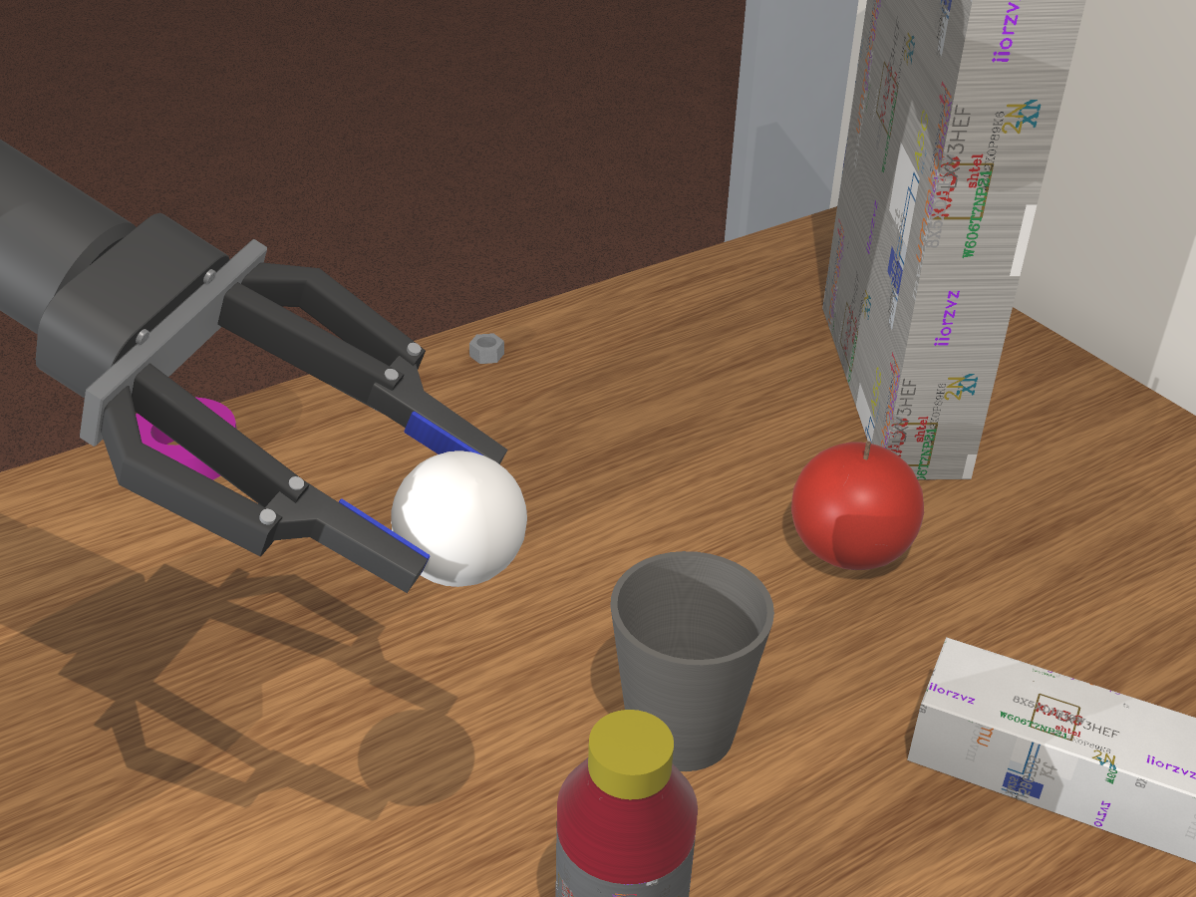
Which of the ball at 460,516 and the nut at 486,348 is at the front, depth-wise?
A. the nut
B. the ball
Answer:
B.
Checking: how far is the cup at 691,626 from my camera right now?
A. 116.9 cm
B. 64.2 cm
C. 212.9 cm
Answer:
B.
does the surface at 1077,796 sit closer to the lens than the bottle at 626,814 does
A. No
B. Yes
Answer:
A.
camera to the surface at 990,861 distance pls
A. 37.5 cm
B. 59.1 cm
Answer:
B.
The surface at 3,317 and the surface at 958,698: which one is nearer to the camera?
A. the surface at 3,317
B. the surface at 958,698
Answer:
B.
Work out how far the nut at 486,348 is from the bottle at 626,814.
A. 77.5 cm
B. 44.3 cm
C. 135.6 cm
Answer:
B.
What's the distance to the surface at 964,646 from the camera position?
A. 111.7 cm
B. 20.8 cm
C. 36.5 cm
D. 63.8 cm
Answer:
D.
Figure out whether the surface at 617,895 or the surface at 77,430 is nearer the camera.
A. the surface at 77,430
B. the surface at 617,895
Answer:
B.
